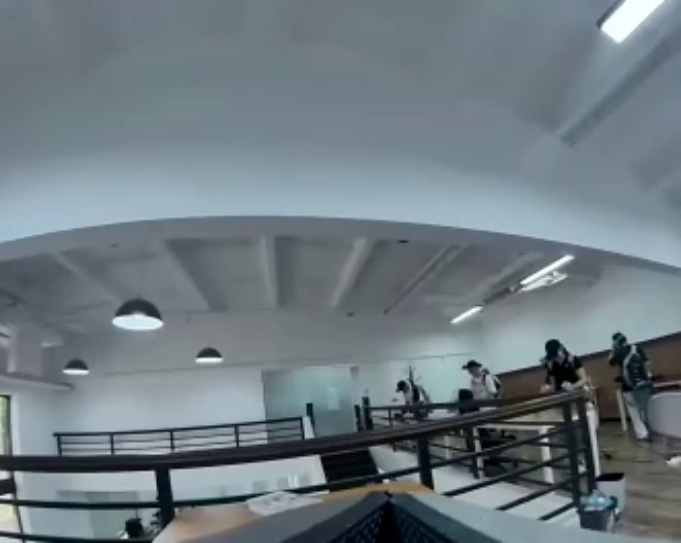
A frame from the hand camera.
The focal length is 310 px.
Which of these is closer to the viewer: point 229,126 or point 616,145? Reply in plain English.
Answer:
In the comparison between point 229,126 and point 616,145, the closer to the camera is point 229,126.
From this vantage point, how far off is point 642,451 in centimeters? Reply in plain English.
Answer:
Seen from the camera, point 642,451 lies at a depth of 221 cm.
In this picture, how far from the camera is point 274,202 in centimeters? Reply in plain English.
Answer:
The camera sees point 274,202 at a depth of 176 cm.
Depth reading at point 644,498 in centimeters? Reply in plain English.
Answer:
From the lens, point 644,498 is about 127 cm away.
